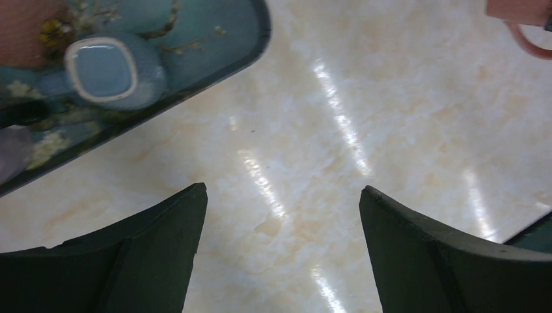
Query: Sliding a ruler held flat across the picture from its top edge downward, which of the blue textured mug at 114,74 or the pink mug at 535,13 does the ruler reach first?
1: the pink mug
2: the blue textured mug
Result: 1: the pink mug
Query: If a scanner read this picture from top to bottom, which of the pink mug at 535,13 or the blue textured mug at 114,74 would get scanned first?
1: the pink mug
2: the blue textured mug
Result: 1: the pink mug
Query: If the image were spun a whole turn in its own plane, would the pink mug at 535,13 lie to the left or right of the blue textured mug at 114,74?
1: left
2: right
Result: 2: right
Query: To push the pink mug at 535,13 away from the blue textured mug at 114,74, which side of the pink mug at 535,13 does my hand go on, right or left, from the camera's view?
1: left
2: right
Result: 1: left
